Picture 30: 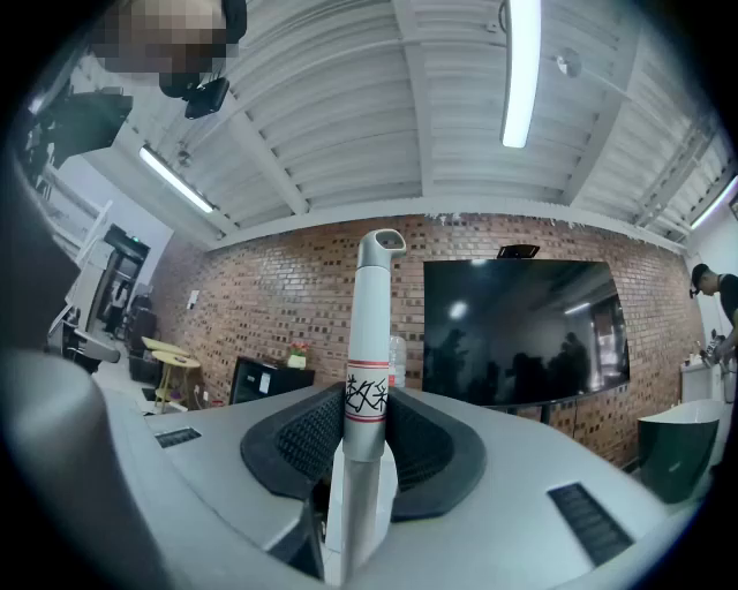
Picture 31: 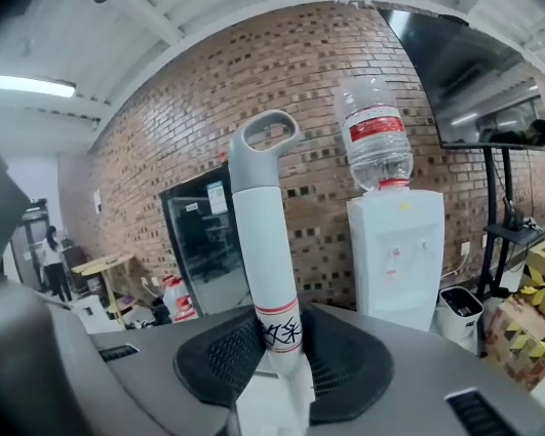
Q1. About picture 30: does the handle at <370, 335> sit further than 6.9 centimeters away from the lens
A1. yep

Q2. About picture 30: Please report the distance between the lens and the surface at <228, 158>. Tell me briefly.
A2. About 150 centimeters from the camera.

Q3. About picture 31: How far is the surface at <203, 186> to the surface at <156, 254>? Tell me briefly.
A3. roughly 132 centimeters

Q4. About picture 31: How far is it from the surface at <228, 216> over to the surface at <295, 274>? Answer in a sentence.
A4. My estimate is 66 centimeters.

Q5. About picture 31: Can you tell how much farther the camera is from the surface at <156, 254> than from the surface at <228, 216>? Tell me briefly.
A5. 83 centimeters behind.

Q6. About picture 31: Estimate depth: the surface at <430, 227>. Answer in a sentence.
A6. It's about 38 centimeters away.

